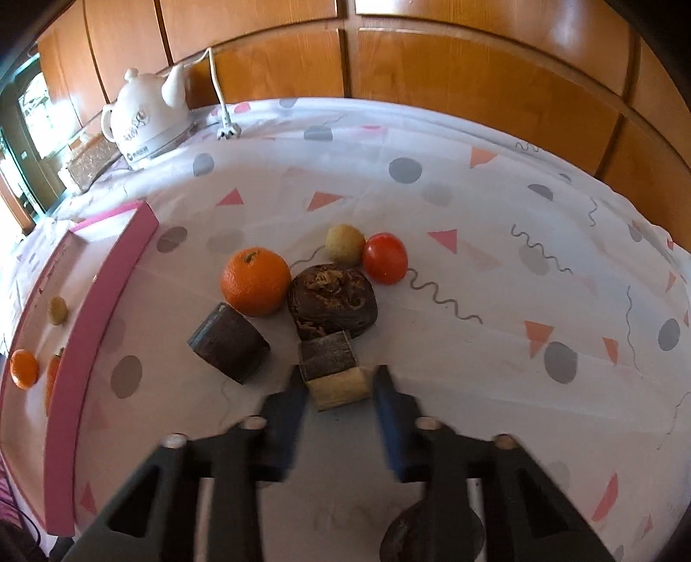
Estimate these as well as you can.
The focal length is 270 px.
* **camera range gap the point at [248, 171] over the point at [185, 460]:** 178 millimeters
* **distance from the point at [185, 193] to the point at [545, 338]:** 339 millimeters
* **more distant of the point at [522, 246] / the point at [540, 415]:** The point at [522, 246]
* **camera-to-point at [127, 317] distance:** 152 millimeters
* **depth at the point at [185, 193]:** 230 millimeters
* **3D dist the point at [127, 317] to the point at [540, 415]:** 280 millimeters
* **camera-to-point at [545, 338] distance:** 133 millimeters
